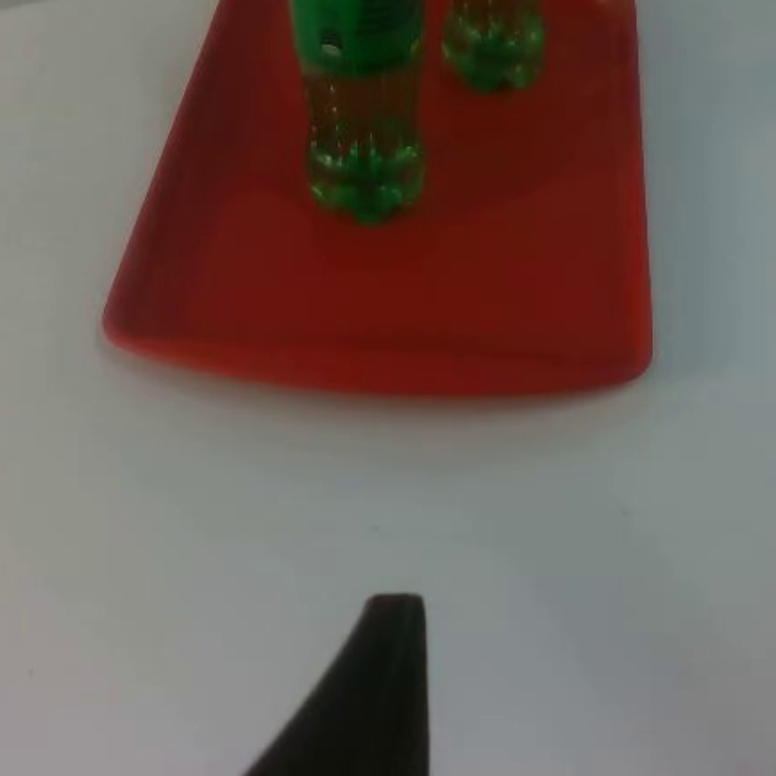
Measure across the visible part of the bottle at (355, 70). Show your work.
True size ≈ 5.4 cm
Opposite edges: (301, 70), (419, 70)
Size in pixels = 419 - 301 = 118 px
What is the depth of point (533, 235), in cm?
56.6
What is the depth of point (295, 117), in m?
0.621
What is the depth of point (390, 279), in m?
0.542
